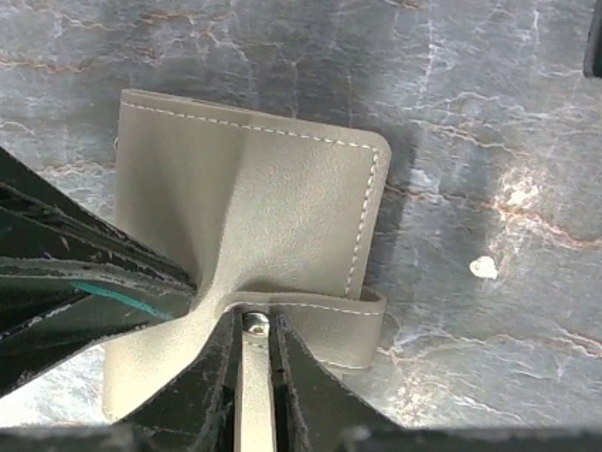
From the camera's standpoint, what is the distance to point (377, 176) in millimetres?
141

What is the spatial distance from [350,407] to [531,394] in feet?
0.308

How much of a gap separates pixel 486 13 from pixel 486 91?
0.060 feet

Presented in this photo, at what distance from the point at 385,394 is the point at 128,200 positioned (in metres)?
0.096

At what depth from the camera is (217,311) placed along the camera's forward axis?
0.512 ft

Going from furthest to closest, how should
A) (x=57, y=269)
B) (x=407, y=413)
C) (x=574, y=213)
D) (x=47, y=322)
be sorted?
(x=407, y=413), (x=574, y=213), (x=47, y=322), (x=57, y=269)

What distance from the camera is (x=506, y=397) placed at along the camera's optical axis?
159mm

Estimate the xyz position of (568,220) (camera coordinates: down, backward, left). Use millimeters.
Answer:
(-1, -145, -68)

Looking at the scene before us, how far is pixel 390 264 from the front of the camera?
0.158 metres

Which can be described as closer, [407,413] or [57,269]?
[57,269]

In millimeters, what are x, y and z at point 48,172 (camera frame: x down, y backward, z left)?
(-18, -179, 83)

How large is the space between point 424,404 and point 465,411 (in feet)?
0.038

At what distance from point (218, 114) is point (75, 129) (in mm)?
57

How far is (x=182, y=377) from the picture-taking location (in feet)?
0.319

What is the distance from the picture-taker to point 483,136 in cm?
14.6

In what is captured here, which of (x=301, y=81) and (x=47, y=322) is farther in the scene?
(x=301, y=81)

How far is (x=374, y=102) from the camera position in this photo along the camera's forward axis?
15.0 cm

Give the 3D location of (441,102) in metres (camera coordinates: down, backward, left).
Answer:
(-0.031, -0.146, -0.036)

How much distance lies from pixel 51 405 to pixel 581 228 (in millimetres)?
188

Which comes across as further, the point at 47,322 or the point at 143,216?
the point at 143,216

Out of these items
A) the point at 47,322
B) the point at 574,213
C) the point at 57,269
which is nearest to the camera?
the point at 57,269

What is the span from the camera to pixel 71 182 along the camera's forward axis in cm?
17.7

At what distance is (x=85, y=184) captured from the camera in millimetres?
176
